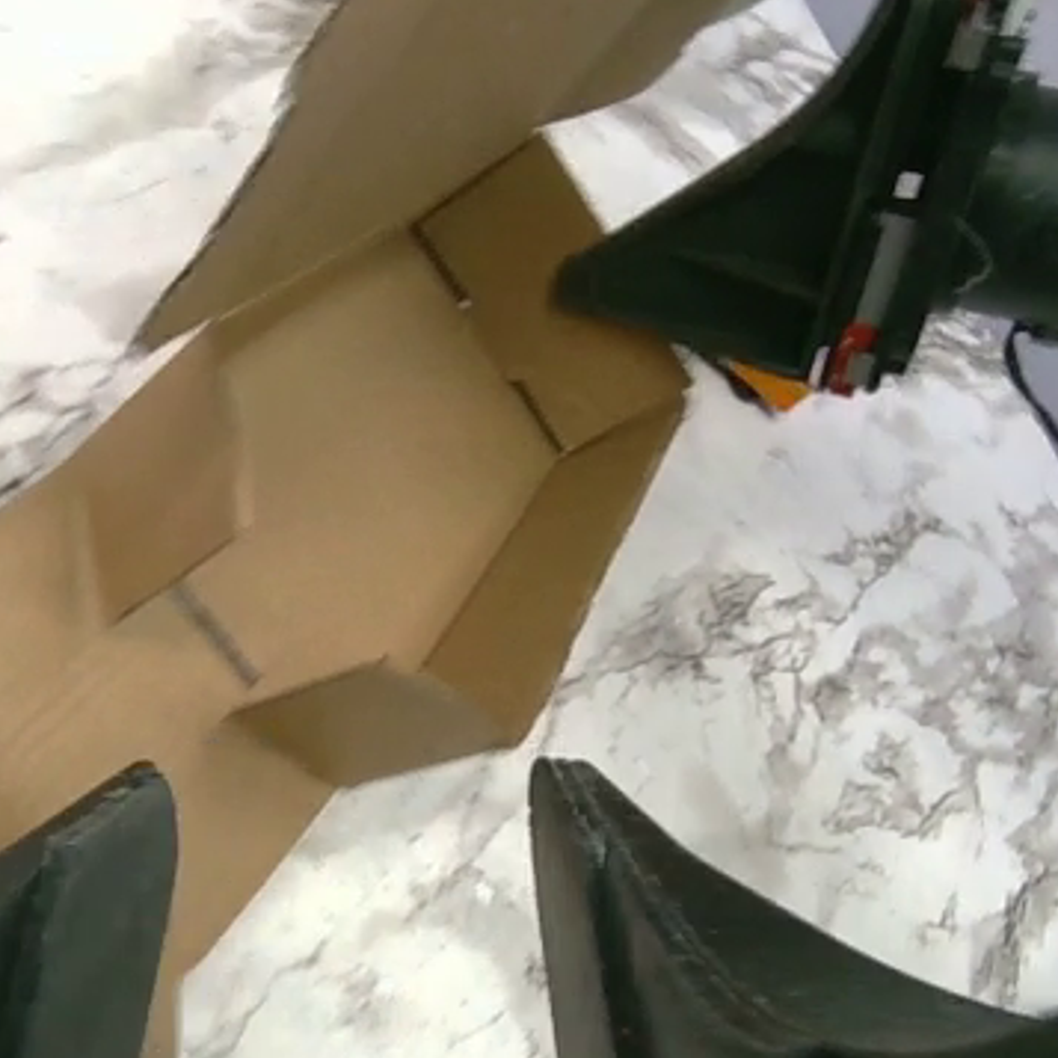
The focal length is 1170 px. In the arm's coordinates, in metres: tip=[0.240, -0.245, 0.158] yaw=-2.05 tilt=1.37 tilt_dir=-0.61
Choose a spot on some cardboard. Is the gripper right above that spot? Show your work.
Cardboard: pixel (309, 579)
Spot straight below the gripper: (38, 973)
Offset right in the picture ≈ 0.039 m
Offset up in the picture ≈ 0.086 m
Picture right, in the arm's axes = (cos(yaw), sin(yaw)) = (cos(-2.05), sin(-2.05)) = (-0.461, -0.887)
Picture up, in the arm's axes = (-sin(yaw), cos(yaw)) = (0.887, -0.461)
Move = offset right · picture right + offset up · picture up = 0.039 · (-0.461, -0.887) + 0.086 · (0.887, -0.461) = (0.058, -0.074) m
Target = tip + move = (0.240, -0.245) + (0.058, -0.074) = (0.298, -0.319) m
Length of the move = √(0.058² + (-0.074)²) = 0.094 m
Lined up (within 0.02 m)? 0.094 ≥ 0.02, so no
